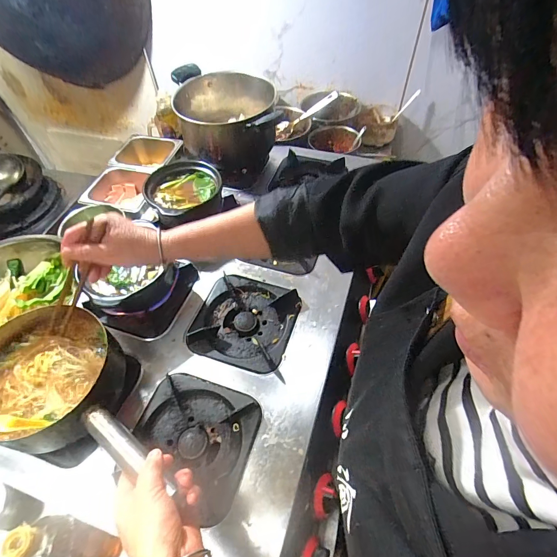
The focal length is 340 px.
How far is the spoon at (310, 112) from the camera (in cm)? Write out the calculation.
Edges: (275, 135), (337, 97)
True span across the line of sight ~ 22.9 cm
Apparent span = sqrt((337 - 275)**2 + (135 - 97)**2) = 73 px
Distance from the camera = focal length * true span / apparent span = 340 * 22.9 / 73 = 106.7 cm
